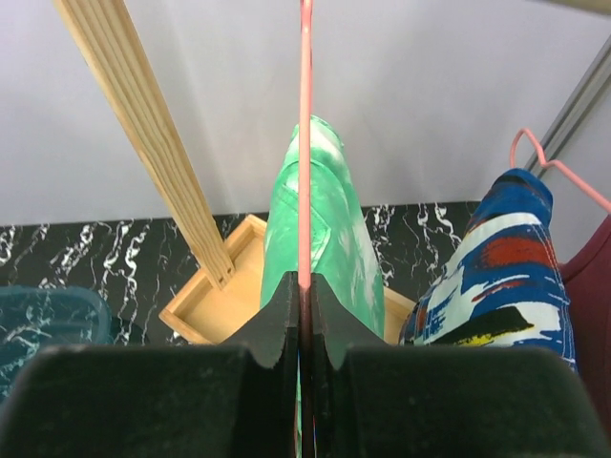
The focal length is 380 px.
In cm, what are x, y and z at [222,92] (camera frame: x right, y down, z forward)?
(-11.9, -19.5, 51.3)

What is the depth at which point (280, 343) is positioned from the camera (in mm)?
78

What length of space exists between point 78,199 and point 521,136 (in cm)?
79.6

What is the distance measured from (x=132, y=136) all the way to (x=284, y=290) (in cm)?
32.0

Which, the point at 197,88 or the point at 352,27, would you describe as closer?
the point at 352,27

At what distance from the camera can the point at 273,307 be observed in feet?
0.340

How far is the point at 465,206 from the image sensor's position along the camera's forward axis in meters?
0.745

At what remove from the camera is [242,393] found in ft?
0.112

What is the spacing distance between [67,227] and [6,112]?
28.4cm

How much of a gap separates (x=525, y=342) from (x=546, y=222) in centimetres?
11.4

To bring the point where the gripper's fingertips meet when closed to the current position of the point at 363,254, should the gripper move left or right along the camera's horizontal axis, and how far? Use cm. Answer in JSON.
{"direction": "right", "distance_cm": 3.6}

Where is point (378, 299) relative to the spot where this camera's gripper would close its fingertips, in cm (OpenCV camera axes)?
(4.5, 2.2, 8.3)

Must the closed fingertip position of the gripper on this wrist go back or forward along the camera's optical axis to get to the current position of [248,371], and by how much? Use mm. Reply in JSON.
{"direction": "back", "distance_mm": 112}

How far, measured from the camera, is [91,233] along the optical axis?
74.2cm

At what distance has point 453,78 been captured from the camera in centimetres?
51.0

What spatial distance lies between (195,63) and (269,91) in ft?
0.334

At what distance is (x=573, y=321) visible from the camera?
1.094ft

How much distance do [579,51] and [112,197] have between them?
30.48 inches

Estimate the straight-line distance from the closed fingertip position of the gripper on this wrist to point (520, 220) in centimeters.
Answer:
23.0

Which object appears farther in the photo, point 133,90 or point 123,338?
point 123,338

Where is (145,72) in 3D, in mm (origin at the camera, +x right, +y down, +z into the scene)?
(-149, -146, 338)

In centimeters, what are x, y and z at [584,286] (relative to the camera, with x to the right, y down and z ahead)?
(24.4, 4.8, 32.8)

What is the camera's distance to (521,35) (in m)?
0.462

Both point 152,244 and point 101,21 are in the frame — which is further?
point 152,244

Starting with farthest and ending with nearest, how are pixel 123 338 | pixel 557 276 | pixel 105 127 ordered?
pixel 123 338, pixel 105 127, pixel 557 276

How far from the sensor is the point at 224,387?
3.2 cm

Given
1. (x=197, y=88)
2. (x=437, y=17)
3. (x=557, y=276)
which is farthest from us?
(x=197, y=88)
